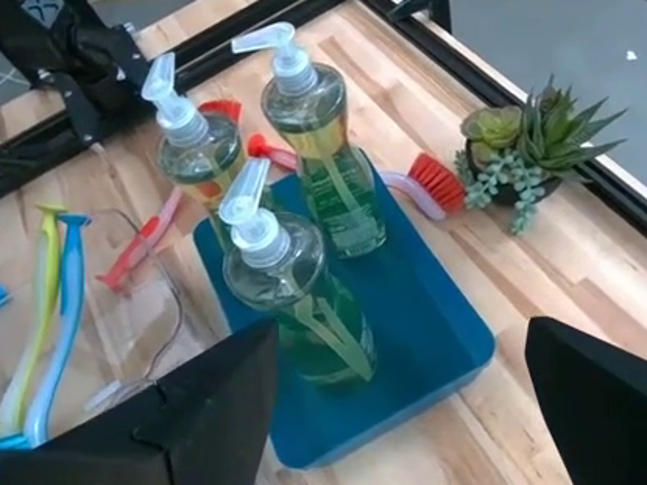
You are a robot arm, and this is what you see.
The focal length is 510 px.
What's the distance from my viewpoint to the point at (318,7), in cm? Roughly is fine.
72 cm
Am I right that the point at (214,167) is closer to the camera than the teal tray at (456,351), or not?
yes
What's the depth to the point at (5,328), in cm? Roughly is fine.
58 cm
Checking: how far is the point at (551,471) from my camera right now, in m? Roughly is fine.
0.37 m
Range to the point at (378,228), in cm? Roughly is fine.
48 cm
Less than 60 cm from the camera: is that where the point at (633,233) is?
yes
